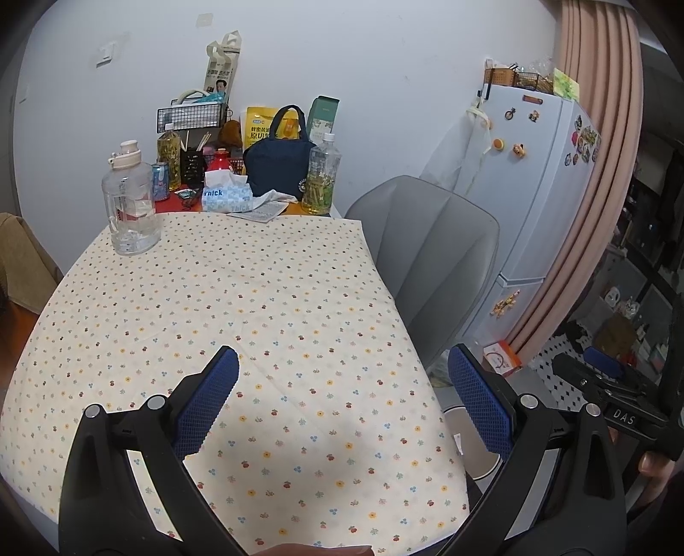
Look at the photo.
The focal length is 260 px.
Q1. Out of the surface at (326, 233) and the surface at (475, 410), which is closer in?
A1. surface at (475, 410)

Q2. How far away does the surface at (431, 390) sit from the point where this was shot, in millimetres? Just the number.
A2. 328

Q3. Tell me how far into the scene the surface at (343, 334) sits, measured from the camera. (in millimetres) Just the number.
A3. 383

Q4. When you look at this photo, can you tell me which of the two, the surface at (373, 117) or the surface at (247, 91), is positioned farther away from the camera that took it?
A4. surface at (373, 117)

Q5. distance camera the surface at (357, 90)
(in millimetres) Just the number.
A5. 897

